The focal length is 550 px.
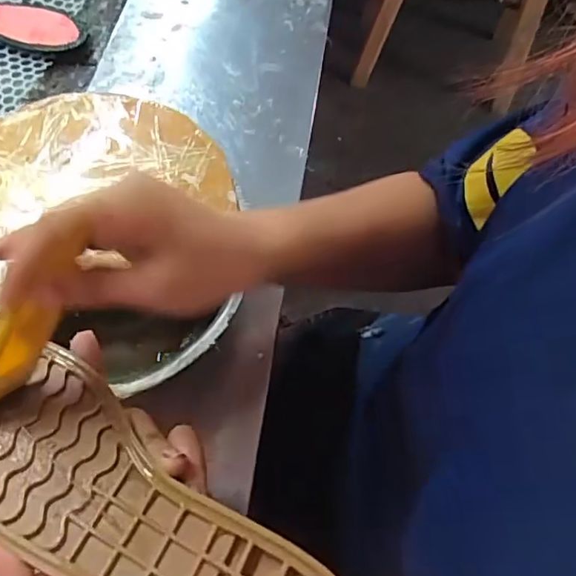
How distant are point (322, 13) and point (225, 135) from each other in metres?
0.214

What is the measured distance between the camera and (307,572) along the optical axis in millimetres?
248

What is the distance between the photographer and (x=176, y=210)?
0.827 feet

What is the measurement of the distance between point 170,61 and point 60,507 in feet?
1.525

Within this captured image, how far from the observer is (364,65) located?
1437 mm

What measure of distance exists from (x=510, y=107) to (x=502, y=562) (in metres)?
1.438

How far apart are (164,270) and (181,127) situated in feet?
0.765

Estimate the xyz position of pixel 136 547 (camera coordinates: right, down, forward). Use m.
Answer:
(-0.068, 0.112, 0.248)

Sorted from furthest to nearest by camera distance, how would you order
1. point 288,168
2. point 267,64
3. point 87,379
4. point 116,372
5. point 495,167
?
1. point 267,64
2. point 288,168
3. point 116,372
4. point 495,167
5. point 87,379

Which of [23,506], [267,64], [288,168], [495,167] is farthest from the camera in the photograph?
[267,64]

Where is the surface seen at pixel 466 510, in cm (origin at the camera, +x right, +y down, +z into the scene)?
(8.2, 10.4, 29.2)

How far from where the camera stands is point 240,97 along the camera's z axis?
1.788 ft

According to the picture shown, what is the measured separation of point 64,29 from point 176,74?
0.535 feet

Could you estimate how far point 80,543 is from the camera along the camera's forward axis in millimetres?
246

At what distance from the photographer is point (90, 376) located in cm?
29.6

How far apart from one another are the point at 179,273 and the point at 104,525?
11.8 centimetres

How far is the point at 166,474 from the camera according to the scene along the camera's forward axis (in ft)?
0.864

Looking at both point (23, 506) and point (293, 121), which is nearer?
point (23, 506)

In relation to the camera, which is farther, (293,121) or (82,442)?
(293,121)

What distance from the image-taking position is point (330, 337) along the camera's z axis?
1.932 feet

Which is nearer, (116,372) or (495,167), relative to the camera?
(495,167)

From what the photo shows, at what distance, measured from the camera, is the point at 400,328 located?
590 mm

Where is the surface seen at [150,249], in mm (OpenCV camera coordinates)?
(-62, -17, 239)
